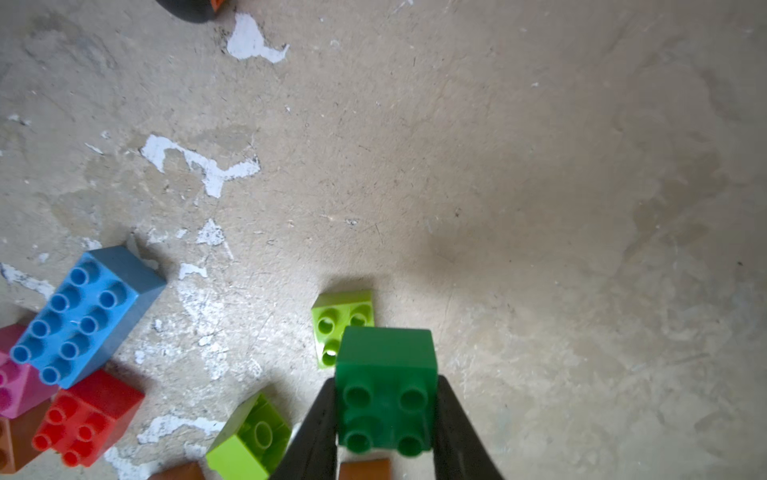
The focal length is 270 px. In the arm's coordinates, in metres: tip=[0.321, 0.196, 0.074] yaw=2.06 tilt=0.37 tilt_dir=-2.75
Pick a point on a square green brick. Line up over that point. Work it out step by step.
Square green brick: at (386, 362)
Where the gripper would land: (383, 393)
Error right in the image ≈ 0.001 m
Error up in the image ≈ 0.017 m
Image right, in the arm's axes = (cos(yaw), sin(yaw)) = (cos(2.06), sin(2.06)) = (-0.470, 0.883)
Image up, in the arm's axes = (-sin(yaw), cos(yaw)) = (-0.883, -0.470)
Move = error right · image right + error up · image up = 0.001 · (-0.470, 0.883) + 0.017 · (-0.883, -0.470) = (-0.015, -0.007) m
New position = tip + move = (0.321, 0.196) + (-0.015, -0.007) = (0.306, 0.189) m
Distance to move = √((-0.015)² + (-0.007)²) = 0.017 m
Lined up to begin with (within 0.02 m)? 0.017 < 0.02, so yes
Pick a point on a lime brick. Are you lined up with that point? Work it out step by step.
Lime brick: at (340, 315)
Where the gripper would land: (383, 393)
Error right in the image ≈ -0.021 m
Error up in the image ≈ 0.010 m
Image right, in the arm's axes = (cos(yaw), sin(yaw)) = (cos(2.06), sin(2.06)) = (-0.470, 0.883)
Image up, in the arm's axes = (-sin(yaw), cos(yaw)) = (-0.883, -0.470)
Move = error right · image right + error up · image up = -0.021 · (-0.470, 0.883) + 0.010 · (-0.883, -0.470) = (0.001, -0.023) m
New position = tip + move = (0.321, 0.196) + (0.001, -0.023) = (0.322, 0.173) m
Distance to move = √(0.001² + (-0.023)²) = 0.023 m
Lined up (within 0.02 m)? 0.023 ≥ 0.02, so no
